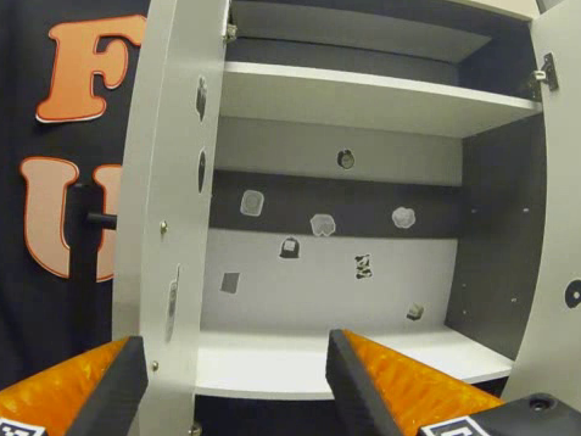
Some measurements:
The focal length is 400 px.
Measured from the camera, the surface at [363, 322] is 28.7 inches away.
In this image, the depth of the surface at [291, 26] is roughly 24.2 inches.
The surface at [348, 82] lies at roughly 17.8 inches from the camera.
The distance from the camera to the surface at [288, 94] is 20.2 inches.
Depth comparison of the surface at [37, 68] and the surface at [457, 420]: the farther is the surface at [37, 68].
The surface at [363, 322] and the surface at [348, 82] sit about 20.0 inches from each other.
